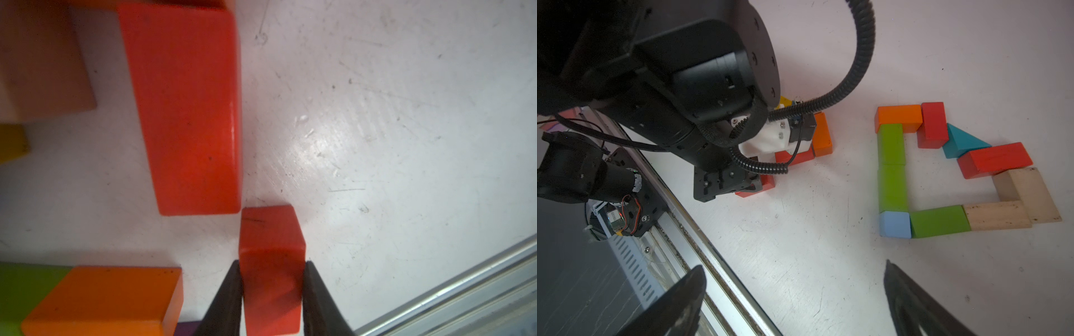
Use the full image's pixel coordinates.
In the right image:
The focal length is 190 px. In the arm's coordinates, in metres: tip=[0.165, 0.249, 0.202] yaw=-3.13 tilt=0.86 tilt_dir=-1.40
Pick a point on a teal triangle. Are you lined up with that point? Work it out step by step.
Teal triangle: at (960, 141)
Where the gripper would land if lowered vertically: (823, 257)
Gap right in the picture ≈ 0.197 m
Gap up in the picture ≈ 0.141 m
Picture right, in the arm's axes = (cos(yaw), sin(yaw)) = (cos(-3.13), sin(-3.13)) = (-1.000, -0.012)
Picture up, in the arm's axes = (-sin(yaw), cos(yaw)) = (0.012, -1.000)
Move = gap right * picture right + gap up * picture up = 0.197 * (-1.000, -0.012) + 0.141 * (0.012, -1.000) = (-0.195, -0.143) m
Target = tip + move = (0.165, 0.249) + (-0.195, -0.143) = (-0.030, 0.106) m
Distance to move = sqrt((-0.195)^2 + (-0.143)^2) = 0.242 m
Lined up (within 0.02 m)? 0.242 >= 0.02, so no
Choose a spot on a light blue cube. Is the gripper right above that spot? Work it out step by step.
Light blue cube: at (894, 223)
Where the gripper would land if lowered vertically: (823, 257)
Gap right in the picture ≈ 0.097 m
Gap up in the picture ≈ 0.041 m
Picture right, in the arm's axes = (cos(yaw), sin(yaw)) = (cos(-3.13), sin(-3.13)) = (-1.000, -0.012)
Picture up, in the arm's axes = (-sin(yaw), cos(yaw)) = (0.012, -1.000)
Move = gap right * picture right + gap up * picture up = 0.097 * (-1.000, -0.012) + 0.041 * (0.012, -1.000) = (-0.097, -0.042) m
Target = tip + move = (0.165, 0.249) + (-0.097, -0.042) = (0.068, 0.207) m
Distance to move = sqrt((-0.097)^2 + (-0.042)^2) = 0.106 m
Lined up (within 0.02 m)? 0.106 >= 0.02, so no
